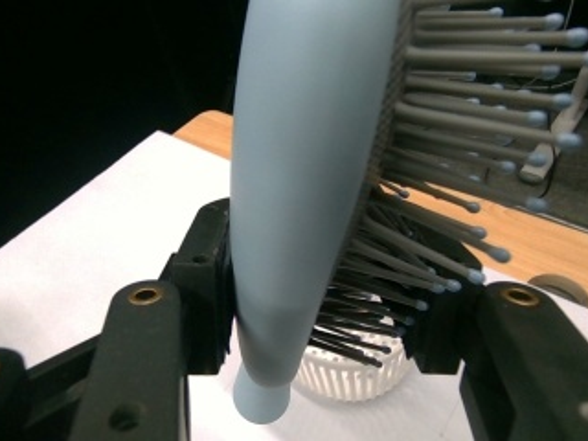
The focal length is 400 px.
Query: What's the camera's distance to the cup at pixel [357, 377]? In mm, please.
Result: About 256mm.
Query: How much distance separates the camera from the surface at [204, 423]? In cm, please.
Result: Maybe 30.7cm.
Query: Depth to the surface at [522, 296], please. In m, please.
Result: 0.074m, roughly.
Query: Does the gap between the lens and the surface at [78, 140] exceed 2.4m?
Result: nope
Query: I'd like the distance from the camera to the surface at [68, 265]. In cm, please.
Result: It's 44.5cm away.
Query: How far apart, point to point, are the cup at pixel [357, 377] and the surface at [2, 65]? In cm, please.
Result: Straight line: 109.9cm.
